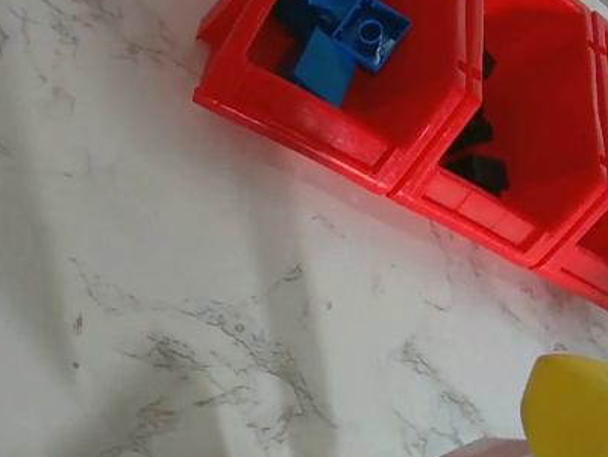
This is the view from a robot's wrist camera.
Operator: Tell me which way, left or right, the TCP should go for the blue brick located at x=370, y=31.
Robot: Right.
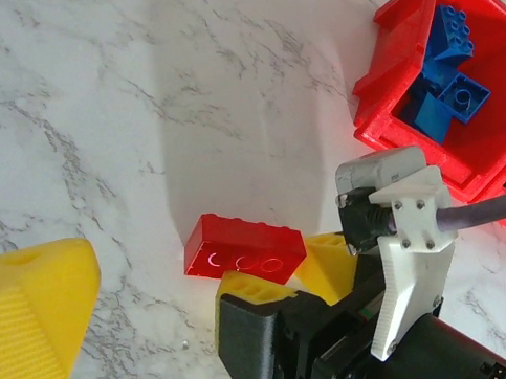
Operator: Tell me which way, left or right, the TCP should go for the blue plastic brick located at x=464, y=95.
Robot: Right.
